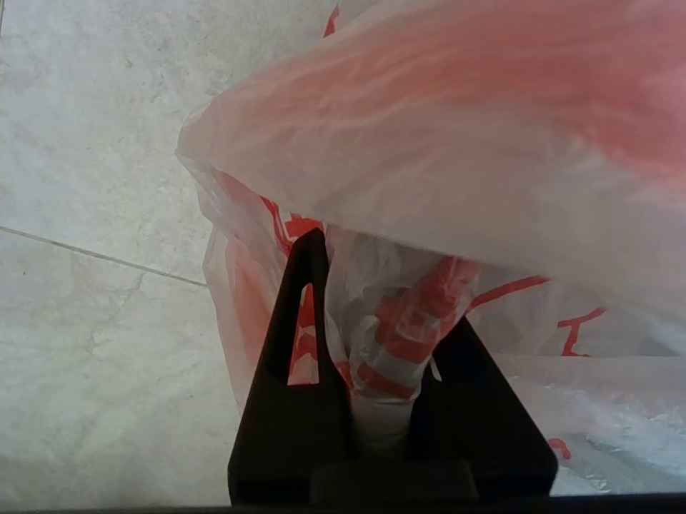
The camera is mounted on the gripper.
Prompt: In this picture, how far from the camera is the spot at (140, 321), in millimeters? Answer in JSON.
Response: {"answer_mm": 365}

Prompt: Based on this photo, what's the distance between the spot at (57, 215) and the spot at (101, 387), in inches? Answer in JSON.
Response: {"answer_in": 6.2}

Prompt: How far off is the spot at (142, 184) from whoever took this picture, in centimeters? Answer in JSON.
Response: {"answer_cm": 31.8}

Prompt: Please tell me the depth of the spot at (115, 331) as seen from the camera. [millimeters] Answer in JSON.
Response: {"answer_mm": 365}

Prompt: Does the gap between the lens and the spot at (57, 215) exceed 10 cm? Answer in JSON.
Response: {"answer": true}

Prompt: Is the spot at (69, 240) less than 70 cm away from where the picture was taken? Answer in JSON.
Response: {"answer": true}

